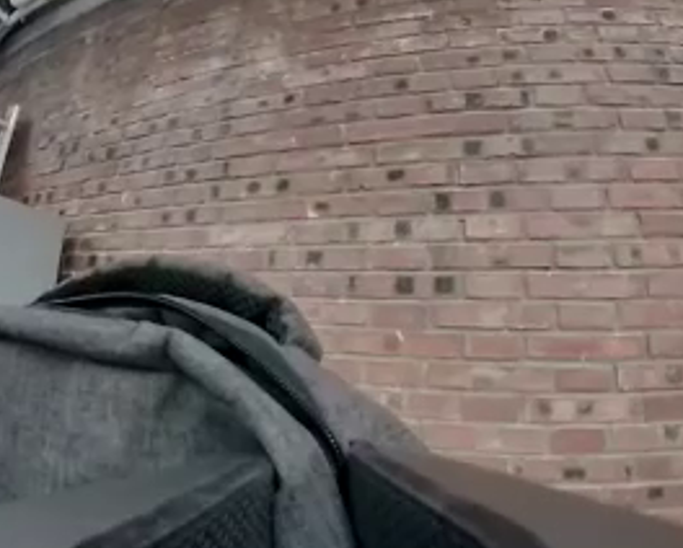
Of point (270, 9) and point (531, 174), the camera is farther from point (270, 9).
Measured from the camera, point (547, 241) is 74.8 cm away.
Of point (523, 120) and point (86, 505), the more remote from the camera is point (523, 120).
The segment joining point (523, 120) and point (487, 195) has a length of 20.0 cm.
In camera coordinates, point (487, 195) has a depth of 79.3 cm.
